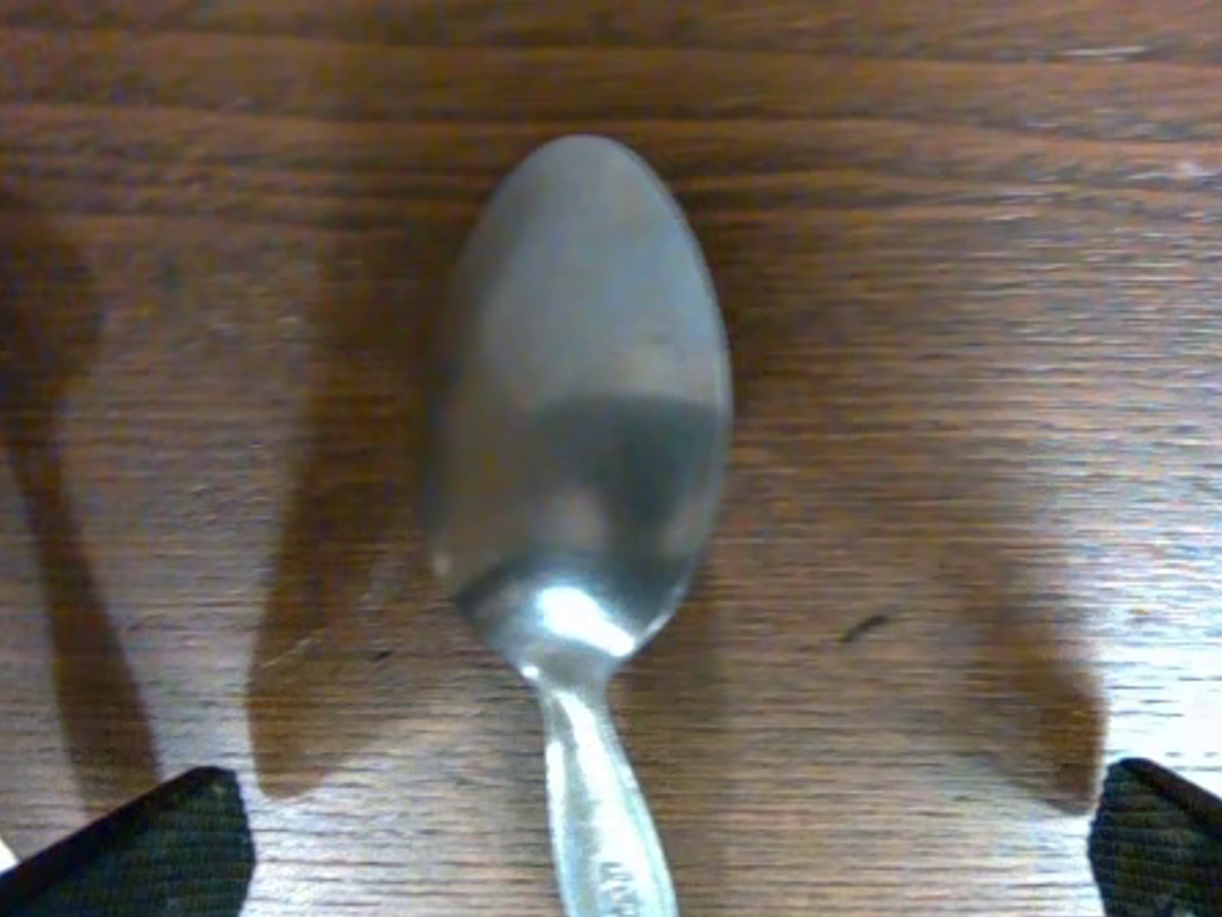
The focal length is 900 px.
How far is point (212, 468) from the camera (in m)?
0.089
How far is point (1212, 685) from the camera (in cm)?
9.5
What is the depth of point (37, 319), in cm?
8.4
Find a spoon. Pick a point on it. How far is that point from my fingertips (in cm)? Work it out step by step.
Where the fingertips would meet: pixel (669, 811), depth ≈ 9.5 cm
Spoon: pixel (580, 407), depth ≈ 7.4 cm
Ahead = object depth - fingertip depth = 7.4 - 9.5 = -2.1 cm
Right of the fingertips ≈ -0.7 cm
Down from the fingertips ≈ -4.1 cm
Straight-line distance = √(ahead² + right² + down²) = √((-2.1)² + (-0.7)² + (-4.1)²) = 4.7 cm
